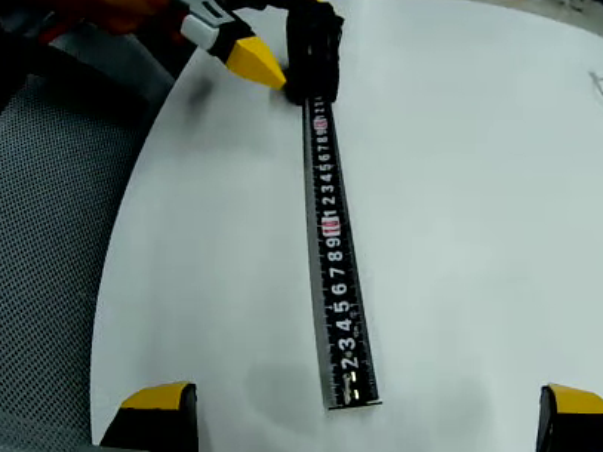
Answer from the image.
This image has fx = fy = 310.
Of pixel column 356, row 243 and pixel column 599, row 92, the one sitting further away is pixel column 599, row 92.
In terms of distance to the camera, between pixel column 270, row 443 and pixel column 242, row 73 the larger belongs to pixel column 242, row 73.
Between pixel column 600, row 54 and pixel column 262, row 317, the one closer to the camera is pixel column 262, row 317.
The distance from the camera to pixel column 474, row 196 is 7.6 inches.
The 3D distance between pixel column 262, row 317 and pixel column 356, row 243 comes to 2.8 inches.
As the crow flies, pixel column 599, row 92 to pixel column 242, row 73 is 17.6 inches.
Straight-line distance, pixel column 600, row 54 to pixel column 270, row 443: 29.3 inches.
